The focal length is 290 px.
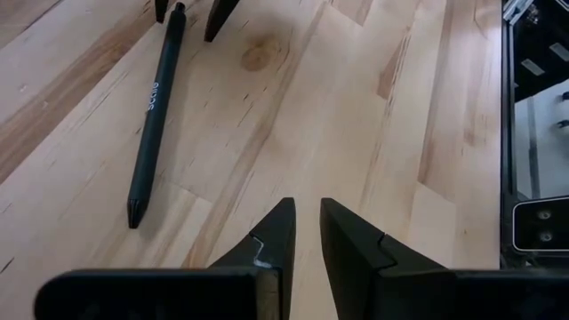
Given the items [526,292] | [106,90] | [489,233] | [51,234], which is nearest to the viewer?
[526,292]

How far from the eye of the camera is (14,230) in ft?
0.411

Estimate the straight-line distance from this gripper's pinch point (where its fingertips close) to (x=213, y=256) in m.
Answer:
0.073

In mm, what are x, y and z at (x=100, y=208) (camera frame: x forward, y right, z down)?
(141, -92, 23)

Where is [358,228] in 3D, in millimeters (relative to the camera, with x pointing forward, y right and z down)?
(78, 20, 18)

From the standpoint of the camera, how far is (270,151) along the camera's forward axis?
0.615 ft

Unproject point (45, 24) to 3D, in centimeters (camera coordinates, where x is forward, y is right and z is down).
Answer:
(16.0, -13.5, -7.7)

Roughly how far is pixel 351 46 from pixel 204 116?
152mm

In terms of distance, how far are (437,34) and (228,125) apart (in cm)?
27.4

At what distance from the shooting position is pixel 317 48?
0.776 ft

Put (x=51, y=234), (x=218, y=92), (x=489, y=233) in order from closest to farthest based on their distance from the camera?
1. (x=51, y=234)
2. (x=218, y=92)
3. (x=489, y=233)

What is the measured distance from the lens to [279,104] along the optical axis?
20.3 cm

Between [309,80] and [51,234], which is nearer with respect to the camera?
[51,234]

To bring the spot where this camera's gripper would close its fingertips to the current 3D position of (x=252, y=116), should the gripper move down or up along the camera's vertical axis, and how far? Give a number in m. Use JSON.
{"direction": "up", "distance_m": 0.050}

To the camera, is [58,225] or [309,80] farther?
[309,80]

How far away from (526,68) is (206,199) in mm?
650

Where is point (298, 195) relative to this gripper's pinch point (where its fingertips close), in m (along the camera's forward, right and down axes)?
(0.075, -0.003, 0.002)

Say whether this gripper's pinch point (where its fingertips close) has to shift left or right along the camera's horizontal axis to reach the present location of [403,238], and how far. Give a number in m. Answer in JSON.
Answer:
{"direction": "right", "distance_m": 0.073}

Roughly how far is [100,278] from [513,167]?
0.355 meters

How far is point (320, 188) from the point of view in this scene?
193 mm

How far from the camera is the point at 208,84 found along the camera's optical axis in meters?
0.186

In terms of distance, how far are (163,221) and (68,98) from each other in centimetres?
8.3

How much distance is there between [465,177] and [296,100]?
6.66 inches

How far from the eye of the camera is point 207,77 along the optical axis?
18.8 centimetres

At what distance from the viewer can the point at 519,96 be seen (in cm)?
57.6

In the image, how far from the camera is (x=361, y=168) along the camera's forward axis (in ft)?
0.696

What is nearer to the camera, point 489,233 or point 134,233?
point 134,233
